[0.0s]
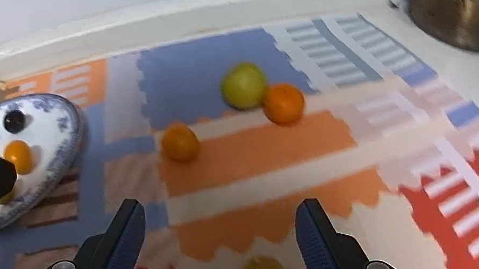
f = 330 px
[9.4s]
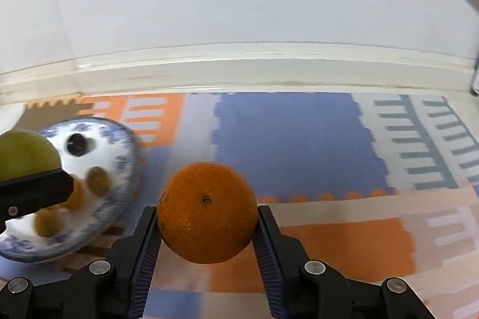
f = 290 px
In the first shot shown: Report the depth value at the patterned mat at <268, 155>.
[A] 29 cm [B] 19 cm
A
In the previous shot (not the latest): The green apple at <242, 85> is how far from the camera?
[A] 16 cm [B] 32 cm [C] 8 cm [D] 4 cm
B
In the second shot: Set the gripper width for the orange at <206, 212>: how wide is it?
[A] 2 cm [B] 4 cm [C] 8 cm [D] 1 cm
B
